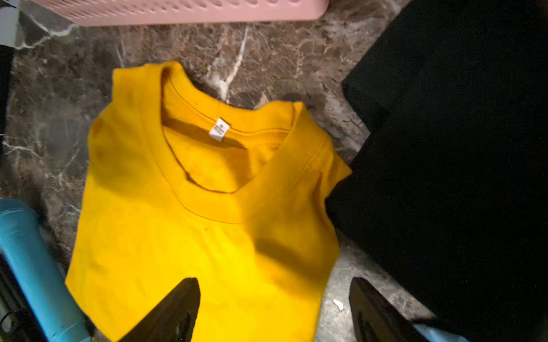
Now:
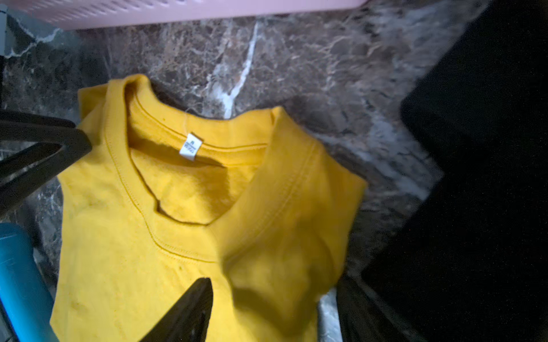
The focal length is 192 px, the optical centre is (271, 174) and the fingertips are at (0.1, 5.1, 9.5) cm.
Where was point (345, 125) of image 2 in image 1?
[309, 102]
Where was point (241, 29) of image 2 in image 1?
[235, 31]
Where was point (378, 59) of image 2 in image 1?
[330, 56]
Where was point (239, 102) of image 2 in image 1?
[232, 87]
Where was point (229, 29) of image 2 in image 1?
[225, 31]
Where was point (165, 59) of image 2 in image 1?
[173, 53]
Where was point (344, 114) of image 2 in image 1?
[308, 95]
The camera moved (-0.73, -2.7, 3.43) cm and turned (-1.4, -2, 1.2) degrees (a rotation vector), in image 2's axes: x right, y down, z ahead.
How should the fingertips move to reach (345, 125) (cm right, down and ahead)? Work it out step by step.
In image 1: (309, 102)
Lens distortion: small
Corrected for the turn = (309, 102) rotated by (1.4, 2, -1.2) degrees = (315, 95)
Parallax in x = 315 - 345 = -30 px
Pixels from centre = 315 - 271 = 44 px
Depth = (focal length * move right - pixels from centre * move ahead) / parallax = (192 * (-0.73) - 44 * 3.43) / (-30) = (-140.16 - 150.92) / (-30) = -291.08 / (-30) = 9.7 cm
Right of the camera ≈ 3.8 cm
Down from the camera ≈ -2.3 cm
Offset = (right, down, depth) - fingertips = (3.8, -2.3, 9.7) - (0.1, 5.1, 9.5) = (3.7, -7.4, 0.2) cm
If I closed now, would that point be between the fingertips? no
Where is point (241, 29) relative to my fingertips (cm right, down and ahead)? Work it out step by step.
In image 1: (235, 31)
Lens distortion: small
Corrected for the turn = (235, 31) rotated by (1.4, 2, -1.2) degrees = (238, 25)
Parallax in y = 25 - 29 = -4 px, too small to triangulate
Estimated depth ≈ 12.0 cm
Right of the camera ≈ -1.8 cm
Down from the camera ≈ -8.5 cm
Offset = (right, down, depth) - fingertips = (-1.8, -8.5, 12.0) - (0.1, 5.1, 9.5) = (-1.9, -13.6, 2.5) cm
If I closed now, would that point be between the fingertips? no
